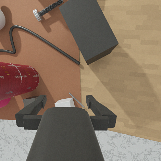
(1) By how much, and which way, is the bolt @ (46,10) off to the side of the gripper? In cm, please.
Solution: Left by 4.3 cm.
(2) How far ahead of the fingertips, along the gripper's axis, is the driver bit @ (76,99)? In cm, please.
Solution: 6.2 cm.
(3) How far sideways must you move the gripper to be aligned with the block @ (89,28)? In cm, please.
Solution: Right by 3.3 cm.
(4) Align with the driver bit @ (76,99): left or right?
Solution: Right.
